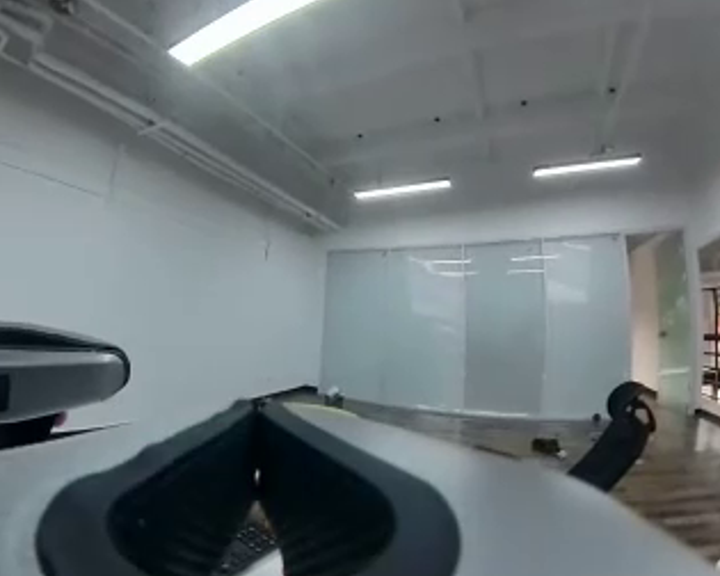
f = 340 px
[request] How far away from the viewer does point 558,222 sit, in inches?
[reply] The camera is 166.1in from point 558,222.
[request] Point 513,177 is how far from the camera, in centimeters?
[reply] I'd estimate 445.0cm.
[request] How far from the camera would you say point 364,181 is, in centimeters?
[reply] Approximately 485.5cm.
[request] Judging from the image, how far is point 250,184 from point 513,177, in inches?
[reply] About 133.6in, straight-line.
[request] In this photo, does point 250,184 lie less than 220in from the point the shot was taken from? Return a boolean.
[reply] True
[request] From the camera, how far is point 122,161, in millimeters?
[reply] Roughly 2217mm from the viewpoint.
